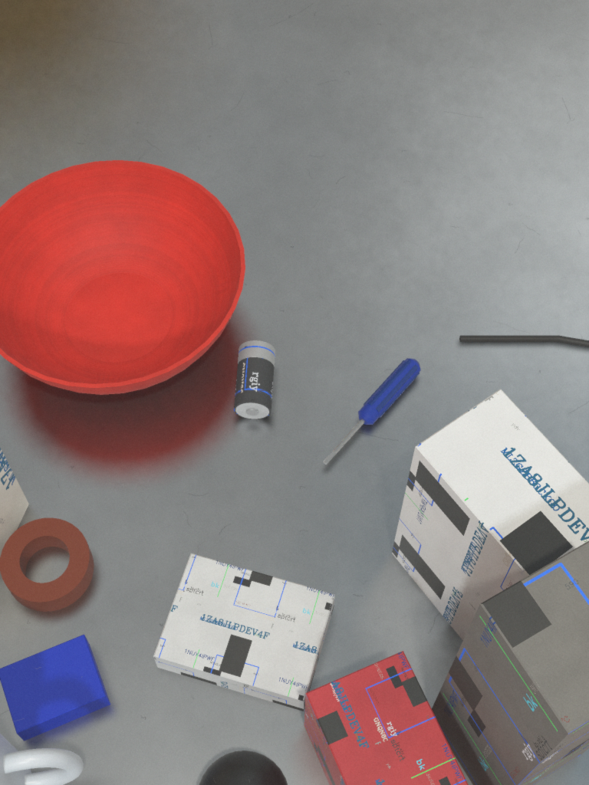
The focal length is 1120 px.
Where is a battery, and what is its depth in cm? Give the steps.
Position in the image: (255, 379)
Endpoints: (251, 419), (257, 341)
Span in pixels = √((257 − 251)² + (419 − 341)²) = 78 px
Actual span ≈ 5.6 cm
Depth = focal length × actual span / span in pixels = 1120 × 5.6 / 78 = 80.4 cm
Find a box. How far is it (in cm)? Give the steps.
Position in the image: (245, 631)
Endpoints: (170, 609), (320, 653)
Span in pixels = √((320 − 170)² + (653 − 609)²) = 156 px
Actual span ≈ 9.7 cm
Depth = focal length × actual span / span in pixels = 1120 × 9.7 / 156 = 69.6 cm
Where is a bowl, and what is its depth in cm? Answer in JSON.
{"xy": [115, 276], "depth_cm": 84.6}
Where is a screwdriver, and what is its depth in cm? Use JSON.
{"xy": [383, 398], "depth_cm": 78.5}
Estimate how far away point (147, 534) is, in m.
0.750
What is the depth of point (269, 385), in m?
0.782
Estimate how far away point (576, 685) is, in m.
0.488
